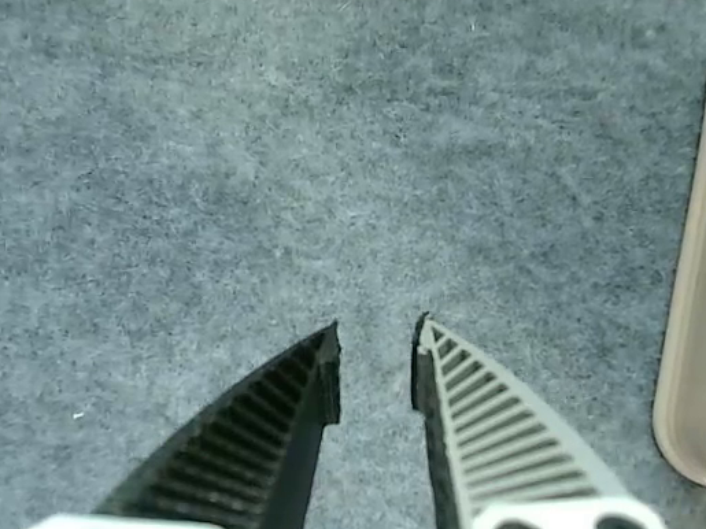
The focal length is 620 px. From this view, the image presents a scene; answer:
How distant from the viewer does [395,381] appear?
19.4 centimetres

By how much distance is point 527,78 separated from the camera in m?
0.20

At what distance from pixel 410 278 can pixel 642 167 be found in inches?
3.20

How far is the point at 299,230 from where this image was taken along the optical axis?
0.20 m

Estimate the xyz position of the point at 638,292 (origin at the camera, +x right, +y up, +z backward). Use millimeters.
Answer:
(88, -9, -190)

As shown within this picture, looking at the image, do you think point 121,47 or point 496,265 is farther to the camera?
point 121,47

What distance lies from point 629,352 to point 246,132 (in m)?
0.14

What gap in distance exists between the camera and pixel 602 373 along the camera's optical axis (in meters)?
0.19

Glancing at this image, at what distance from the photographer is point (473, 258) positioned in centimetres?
19.6

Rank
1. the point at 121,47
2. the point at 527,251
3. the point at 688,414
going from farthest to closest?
the point at 121,47, the point at 527,251, the point at 688,414

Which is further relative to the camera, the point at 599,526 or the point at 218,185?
the point at 218,185

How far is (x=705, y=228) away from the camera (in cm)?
18.4

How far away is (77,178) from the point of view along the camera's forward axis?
0.21m

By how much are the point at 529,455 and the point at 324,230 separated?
0.12m

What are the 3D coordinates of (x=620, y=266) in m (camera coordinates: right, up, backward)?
(0.083, -0.001, -0.191)

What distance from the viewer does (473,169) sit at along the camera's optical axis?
0.651 ft

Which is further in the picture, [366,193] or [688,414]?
[366,193]

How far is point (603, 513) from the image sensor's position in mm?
76

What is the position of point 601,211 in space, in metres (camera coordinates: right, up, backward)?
(0.078, 0.017, -0.193)

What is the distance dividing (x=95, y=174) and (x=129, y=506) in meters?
0.15

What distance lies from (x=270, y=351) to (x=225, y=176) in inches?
2.36

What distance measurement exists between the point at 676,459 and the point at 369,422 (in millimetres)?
91

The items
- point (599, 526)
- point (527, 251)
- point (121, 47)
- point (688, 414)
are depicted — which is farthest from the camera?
point (121, 47)
